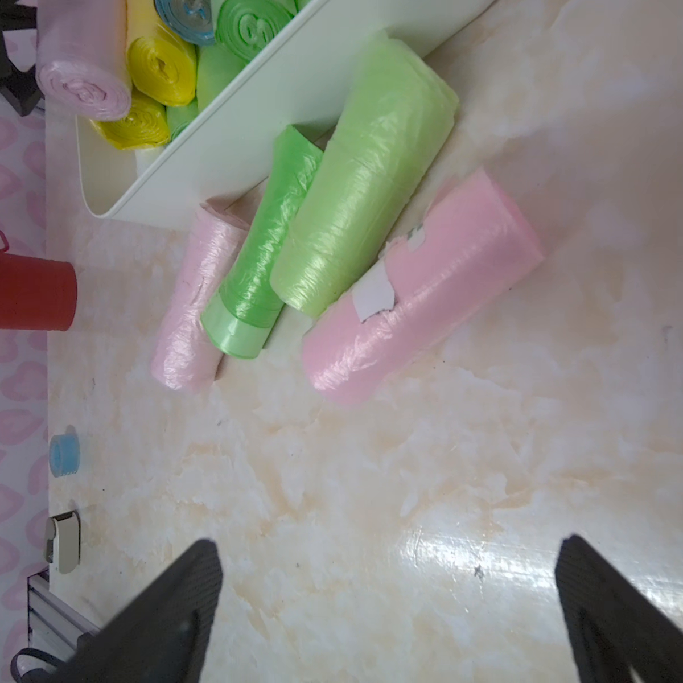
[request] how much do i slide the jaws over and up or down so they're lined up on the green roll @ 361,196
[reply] Left 1.2cm / up 6.2cm
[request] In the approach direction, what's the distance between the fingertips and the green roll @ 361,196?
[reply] 14.8cm
